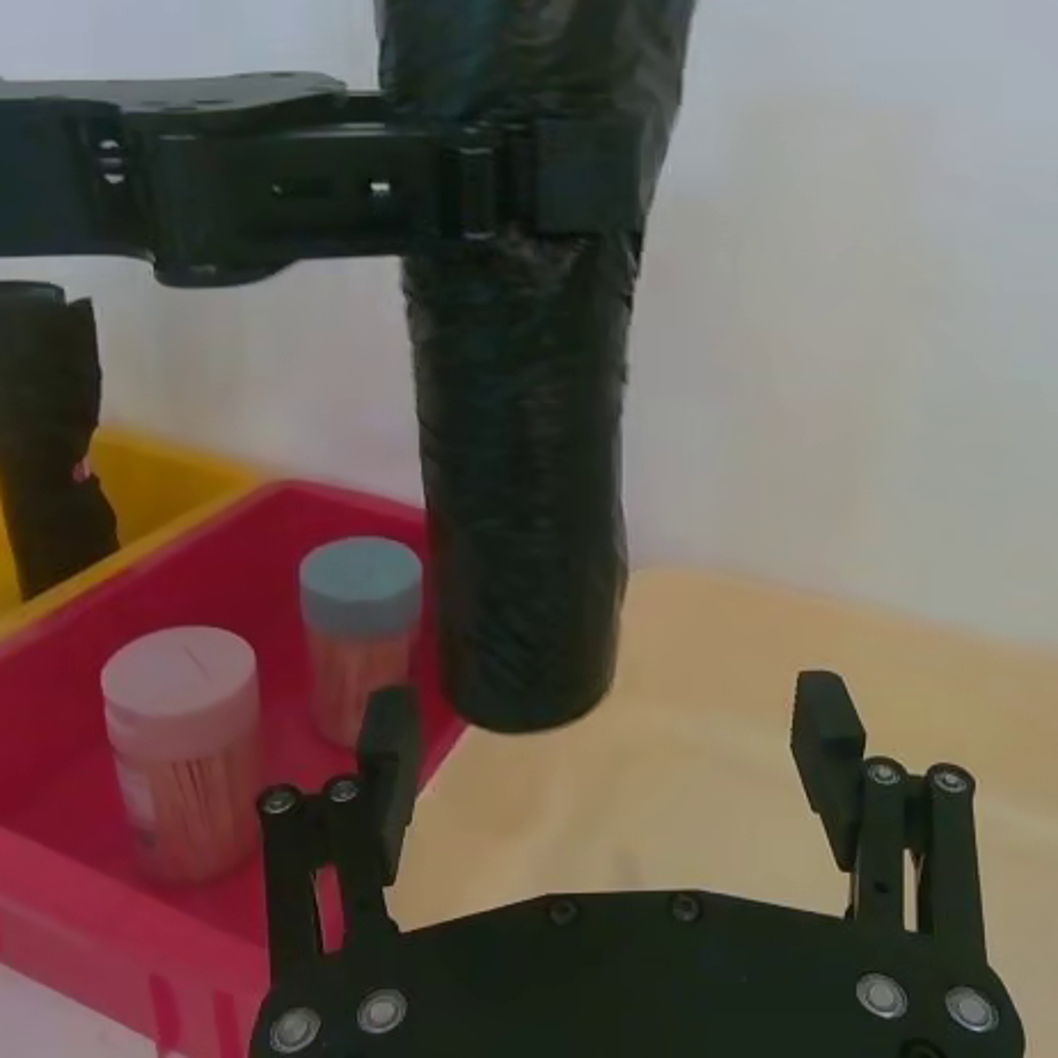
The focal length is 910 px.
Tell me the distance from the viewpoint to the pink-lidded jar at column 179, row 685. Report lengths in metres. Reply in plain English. The pink-lidded jar at column 179, row 685 has a depth from the camera of 0.299 metres.
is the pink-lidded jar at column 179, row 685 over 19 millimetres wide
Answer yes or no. yes
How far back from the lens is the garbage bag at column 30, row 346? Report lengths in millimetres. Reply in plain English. Looking through the camera, the garbage bag at column 30, row 346 is about 393 millimetres away.
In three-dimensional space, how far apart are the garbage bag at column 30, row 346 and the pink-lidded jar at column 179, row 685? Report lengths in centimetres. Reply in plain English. The segment joining the garbage bag at column 30, row 346 and the pink-lidded jar at column 179, row 685 has a length of 19.2 centimetres.
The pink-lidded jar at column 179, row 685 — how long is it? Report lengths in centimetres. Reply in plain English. The span of the pink-lidded jar at column 179, row 685 along its longest direction is 9.1 centimetres.
